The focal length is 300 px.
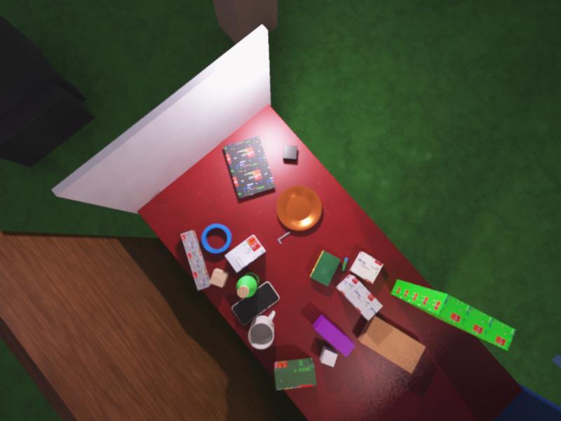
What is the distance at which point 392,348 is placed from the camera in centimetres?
97.3

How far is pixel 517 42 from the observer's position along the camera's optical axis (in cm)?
194.9

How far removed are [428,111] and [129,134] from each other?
1.82m

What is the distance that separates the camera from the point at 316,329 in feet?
3.14

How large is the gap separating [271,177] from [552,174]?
1.91m

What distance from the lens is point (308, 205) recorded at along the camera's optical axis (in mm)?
1054

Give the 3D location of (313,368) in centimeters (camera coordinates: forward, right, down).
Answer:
(92.6, 10.2, 49.4)

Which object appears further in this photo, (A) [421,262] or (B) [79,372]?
(A) [421,262]

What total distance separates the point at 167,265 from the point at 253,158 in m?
0.70

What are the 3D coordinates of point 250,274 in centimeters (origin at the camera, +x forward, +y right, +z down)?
(96.3, -9.7, 20.8)

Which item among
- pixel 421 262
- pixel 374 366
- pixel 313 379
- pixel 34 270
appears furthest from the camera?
pixel 421 262

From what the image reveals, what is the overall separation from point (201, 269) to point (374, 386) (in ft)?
2.30

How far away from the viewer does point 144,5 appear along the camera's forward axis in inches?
76.60

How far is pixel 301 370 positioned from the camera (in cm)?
92.6

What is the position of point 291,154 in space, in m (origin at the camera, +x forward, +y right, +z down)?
(1.050, 0.038, -0.197)

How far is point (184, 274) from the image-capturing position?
148.7 cm

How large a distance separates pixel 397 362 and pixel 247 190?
29.87 inches

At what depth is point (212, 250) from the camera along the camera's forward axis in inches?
39.88

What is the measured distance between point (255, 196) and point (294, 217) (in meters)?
0.16

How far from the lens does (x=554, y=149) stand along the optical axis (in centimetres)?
187.1

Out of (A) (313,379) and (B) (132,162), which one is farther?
(A) (313,379)

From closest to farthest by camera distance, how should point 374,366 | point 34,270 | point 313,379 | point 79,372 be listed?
point 79,372, point 34,270, point 313,379, point 374,366
